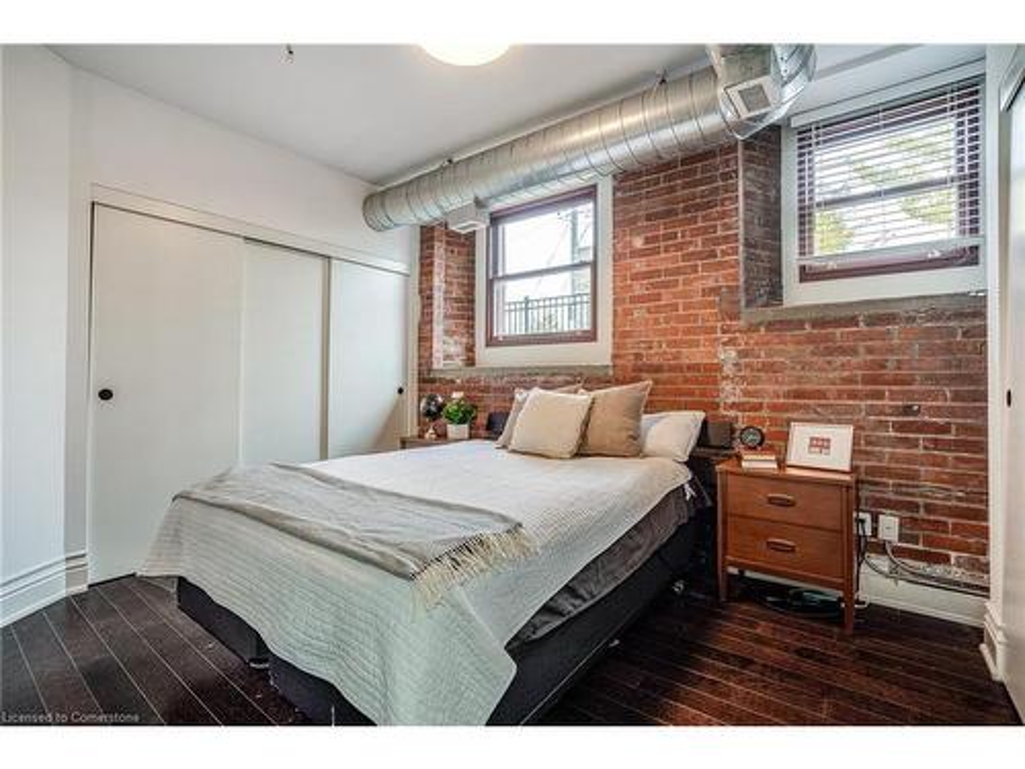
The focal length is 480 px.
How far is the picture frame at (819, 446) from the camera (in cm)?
228.3
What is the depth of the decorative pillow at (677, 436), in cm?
250.6
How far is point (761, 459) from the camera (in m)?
2.25
